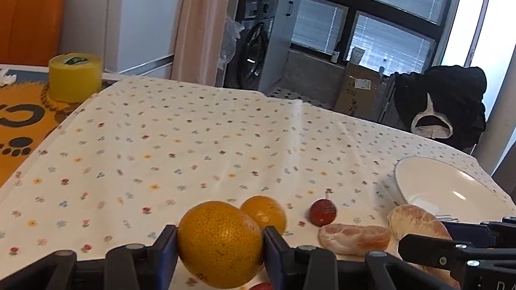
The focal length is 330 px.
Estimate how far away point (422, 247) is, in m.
0.172
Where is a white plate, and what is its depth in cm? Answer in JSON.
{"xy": [430, 184], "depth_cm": 35.7}
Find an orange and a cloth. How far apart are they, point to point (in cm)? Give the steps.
Orange: pixel (219, 241), depth ≈ 12.9 cm
Cloth: pixel (151, 149), depth ≈ 34.5 cm
Offset in the image plane ≈ 8.6 cm
Depth offset = 34.5 - 12.9 = 21.6 cm
Total distance = sqrt(offset in the image plane^2 + depth offset^2) = sqrt(8.6^2 + 21.6^2) = 23.2 cm
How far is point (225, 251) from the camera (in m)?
0.127
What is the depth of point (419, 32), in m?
2.221
